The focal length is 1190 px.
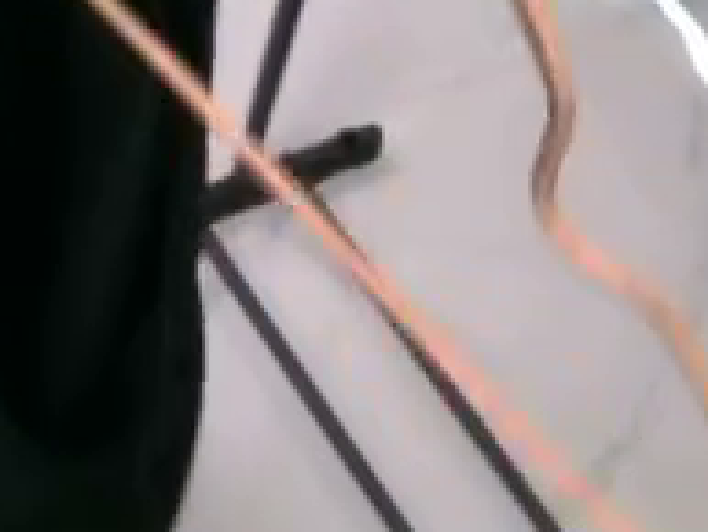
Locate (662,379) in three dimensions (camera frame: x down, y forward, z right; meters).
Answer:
(0.131, 1.394, 0.353)

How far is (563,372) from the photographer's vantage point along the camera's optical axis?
136.6 centimetres

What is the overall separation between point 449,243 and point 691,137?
414mm

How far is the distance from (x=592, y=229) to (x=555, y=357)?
196 millimetres

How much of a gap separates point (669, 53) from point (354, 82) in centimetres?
47.5

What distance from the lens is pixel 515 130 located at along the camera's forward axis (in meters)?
1.552

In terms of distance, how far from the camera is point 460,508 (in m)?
1.240

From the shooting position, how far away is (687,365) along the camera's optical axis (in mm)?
1405

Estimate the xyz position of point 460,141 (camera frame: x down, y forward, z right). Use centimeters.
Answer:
(-15.8, 152.1, 13.2)

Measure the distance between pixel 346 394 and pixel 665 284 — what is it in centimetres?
44.9

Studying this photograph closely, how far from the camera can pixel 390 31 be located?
62.95 inches

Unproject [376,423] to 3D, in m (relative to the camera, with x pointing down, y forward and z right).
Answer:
(0.167, 1.269, 0.021)

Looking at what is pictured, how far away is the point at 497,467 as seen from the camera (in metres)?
1.275

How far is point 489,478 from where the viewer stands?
126.7cm

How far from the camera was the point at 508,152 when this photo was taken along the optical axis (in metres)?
1.525

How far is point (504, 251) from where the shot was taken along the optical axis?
143.9 centimetres
